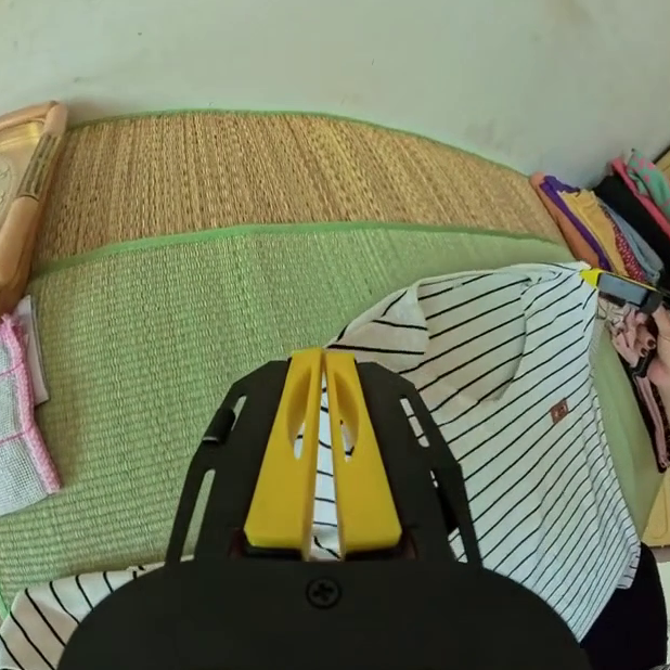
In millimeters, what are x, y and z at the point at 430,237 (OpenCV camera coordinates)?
(169, -173, 517)

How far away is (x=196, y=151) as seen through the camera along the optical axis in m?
0.421

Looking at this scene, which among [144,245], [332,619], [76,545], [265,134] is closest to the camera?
[332,619]

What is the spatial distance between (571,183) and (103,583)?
5.777 ft

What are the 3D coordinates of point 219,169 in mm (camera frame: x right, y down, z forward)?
(-175, -259, 418)

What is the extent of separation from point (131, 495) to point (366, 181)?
0.580 meters

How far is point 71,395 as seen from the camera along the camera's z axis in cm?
23.6

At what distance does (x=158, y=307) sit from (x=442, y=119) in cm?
80.3

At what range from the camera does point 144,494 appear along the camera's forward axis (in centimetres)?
22.8

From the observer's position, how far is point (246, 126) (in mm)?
488

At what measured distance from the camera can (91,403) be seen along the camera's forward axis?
0.792ft

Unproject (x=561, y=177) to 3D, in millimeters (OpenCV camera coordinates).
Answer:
(928, -673, 976)

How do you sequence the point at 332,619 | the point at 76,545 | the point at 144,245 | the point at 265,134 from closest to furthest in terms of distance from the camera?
the point at 332,619 < the point at 76,545 < the point at 144,245 < the point at 265,134

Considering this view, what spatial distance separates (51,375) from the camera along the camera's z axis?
0.233 metres

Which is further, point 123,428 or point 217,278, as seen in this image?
point 217,278

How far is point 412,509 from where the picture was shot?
0.065 meters

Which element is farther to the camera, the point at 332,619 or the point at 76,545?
the point at 76,545

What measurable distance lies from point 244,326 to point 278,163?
0.310 meters

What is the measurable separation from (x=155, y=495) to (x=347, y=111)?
2.534 feet

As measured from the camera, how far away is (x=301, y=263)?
39.6cm

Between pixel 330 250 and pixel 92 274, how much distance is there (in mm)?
309

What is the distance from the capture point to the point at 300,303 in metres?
0.371

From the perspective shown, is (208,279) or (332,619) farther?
(208,279)
